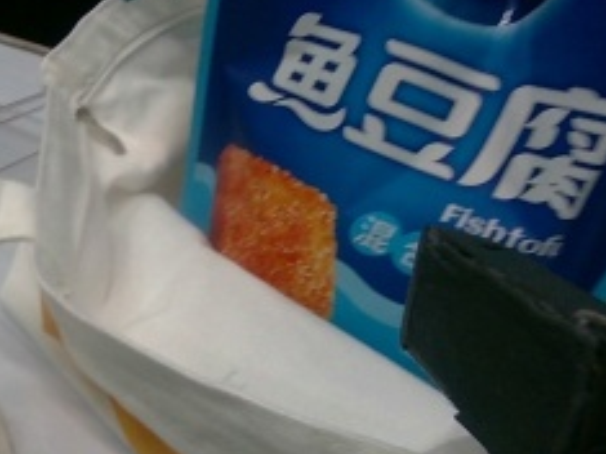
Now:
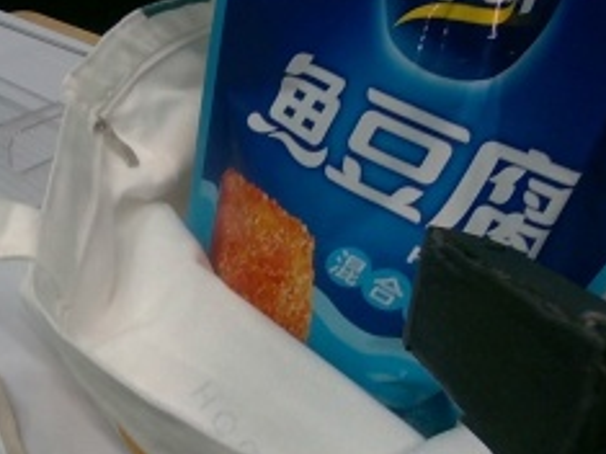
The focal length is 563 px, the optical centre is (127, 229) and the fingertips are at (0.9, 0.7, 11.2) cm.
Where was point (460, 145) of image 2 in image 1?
[489, 94]
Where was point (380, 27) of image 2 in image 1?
out of view
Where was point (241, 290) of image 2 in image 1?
[253, 272]
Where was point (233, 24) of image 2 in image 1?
out of view
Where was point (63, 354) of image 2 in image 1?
[70, 346]
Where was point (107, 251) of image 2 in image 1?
[102, 240]
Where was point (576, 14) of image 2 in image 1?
out of view
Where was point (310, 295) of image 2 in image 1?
[333, 269]
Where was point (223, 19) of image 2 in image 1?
out of view
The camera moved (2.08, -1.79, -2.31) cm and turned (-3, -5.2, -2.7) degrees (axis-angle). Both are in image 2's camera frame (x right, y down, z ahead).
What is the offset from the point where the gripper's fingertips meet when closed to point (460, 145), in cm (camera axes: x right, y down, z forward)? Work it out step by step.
Same point in image 1: (489, 94)
Lens distortion: small
Corrected for the turn = (489, 94) rotated by (3, 5.2, 2.7) degrees = (579, 72)
Parallax in x = 579 − 460 = 119 px
Pixels from centre = 579 − 127 = 452 px
Depth = (focal length × move right − pixels from centre × move ahead) / parallax = (563 × 2.08 − 452 × (-2.31)) / 119 = (1171.04 − (-1044.12)) / 119 = 2215.16 / 119 = 18.6 cm
Right of the camera = (x − centre x) × depth / focal length = (460 − 127) × 18.6 / 563 = 11.0 cm
Down from the camera = (y − centre y) × depth / focal length = (145 − 229) × 18.6 / 563 = -2.8 cm
Offset = (right, down, depth) − fingertips = (11.0, -2.8, 18.6) − (0.9, 0.7, 11.2) = (10.1, -3.5, 7.4) cm
If I closed now, would that point be between the fingertips? no
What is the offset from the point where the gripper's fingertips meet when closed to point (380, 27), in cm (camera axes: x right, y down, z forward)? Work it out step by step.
Same point in image 1: out of view, so can't triangulate
Depth by eye ≈ 19.3 cm
Right of the camera = (x − centre x) × depth / focal length = (380 − 127) × 19.3 / 563 = 8.7 cm
Down from the camera = (y − centre y) × depth / focal length = (27 − 229) × 19.3 / 563 = -6.9 cm
Offset = (right, down, depth) − fingertips = (8.7, -6.9, 19.3) − (0.9, 0.7, 11.2) = (7.8, -7.6, 8.1) cm
If I closed now, would that point be between the fingertips? no
